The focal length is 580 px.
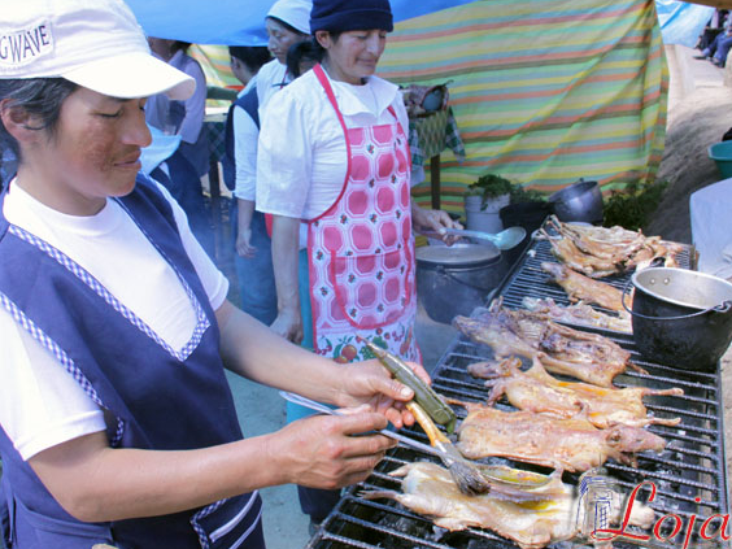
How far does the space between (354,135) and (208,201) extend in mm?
6788

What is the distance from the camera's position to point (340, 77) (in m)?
3.00

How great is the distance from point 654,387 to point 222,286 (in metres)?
2.23

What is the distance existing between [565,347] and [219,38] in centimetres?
393

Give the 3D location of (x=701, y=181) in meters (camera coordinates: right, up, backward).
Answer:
(4.86, 1.36, -8.50)

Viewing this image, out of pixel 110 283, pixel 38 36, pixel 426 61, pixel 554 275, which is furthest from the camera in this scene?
pixel 426 61

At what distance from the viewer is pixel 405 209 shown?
3.25m

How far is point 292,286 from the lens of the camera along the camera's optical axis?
10.1 feet

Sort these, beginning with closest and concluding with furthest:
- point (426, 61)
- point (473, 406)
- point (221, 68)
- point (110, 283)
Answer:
point (110, 283), point (473, 406), point (426, 61), point (221, 68)

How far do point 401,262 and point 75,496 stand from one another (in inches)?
88.8

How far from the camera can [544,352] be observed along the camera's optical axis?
309 cm

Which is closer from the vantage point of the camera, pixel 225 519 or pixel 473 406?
pixel 225 519

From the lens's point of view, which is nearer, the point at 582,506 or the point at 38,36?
the point at 38,36

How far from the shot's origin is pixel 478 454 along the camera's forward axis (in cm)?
230

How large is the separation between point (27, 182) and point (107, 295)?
1.12 feet

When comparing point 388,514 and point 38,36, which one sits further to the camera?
point 388,514

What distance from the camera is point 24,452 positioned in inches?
48.5

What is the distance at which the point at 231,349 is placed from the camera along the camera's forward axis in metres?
2.00

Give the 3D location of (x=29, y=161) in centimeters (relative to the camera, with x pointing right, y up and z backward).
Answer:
(-82, 28, -139)

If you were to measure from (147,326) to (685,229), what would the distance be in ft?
25.9

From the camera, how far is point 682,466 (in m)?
2.17

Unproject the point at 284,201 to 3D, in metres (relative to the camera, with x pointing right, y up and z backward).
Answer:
(-0.42, 0.37, -2.96)

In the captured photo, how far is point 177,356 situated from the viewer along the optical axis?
4.99 feet
